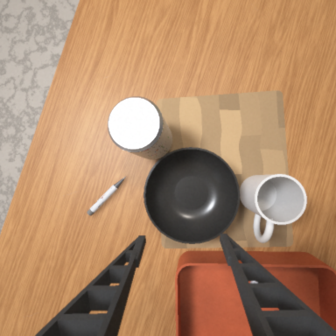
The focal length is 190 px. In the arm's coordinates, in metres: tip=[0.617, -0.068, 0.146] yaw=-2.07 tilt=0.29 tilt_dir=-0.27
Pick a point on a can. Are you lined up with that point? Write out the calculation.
Can: at (139, 128)
Spot straight below the gripper: (188, 206)
Offset right in the image ≈ -0.057 m
Offset up in the image ≈ 0.115 m
Image right, in the arm's axes = (cos(yaw), sin(yaw)) = (cos(-2.07), sin(-2.07)) = (-0.479, -0.878)
Image up, in the arm's axes = (-sin(yaw), cos(yaw)) = (0.878, -0.479)
Move = offset right × image right + offset up × image up = -0.057 × (-0.479, -0.878) + 0.115 × (0.878, -0.479) = (0.128, -0.005) m
New position = tip + move = (0.617, -0.068) + (0.128, -0.005) = (0.745, -0.073) m
Distance to move = √(0.128² + (-0.005)²) = 0.128 m
Lined up (within 0.02 m)? 0.128 ≥ 0.02, so no
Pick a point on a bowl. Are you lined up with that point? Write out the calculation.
Bowl: at (192, 195)
Spot straight below the gripper: (188, 206)
Offset right in the image ≈ 0.006 m
Offset up in the image ≈ 0.018 m
Image right, in the arm's axes = (cos(yaw), sin(yaw)) = (cos(-2.07), sin(-2.07)) = (-0.479, -0.878)
Image up, in the arm's axes = (-sin(yaw), cos(yaw)) = (0.878, -0.479)
Move = offset right × image right + offset up × image up = 0.006 × (-0.479, -0.878) + 0.018 × (0.878, -0.479) = (0.013, -0.014) m
New position = tip + move = (0.617, -0.068) + (0.013, -0.014) = (0.630, -0.082) m
Distance to move = √(0.013² + (-0.014)²) = 0.019 m
Lined up (within 0.02 m)? 0.019 < 0.02, so yes
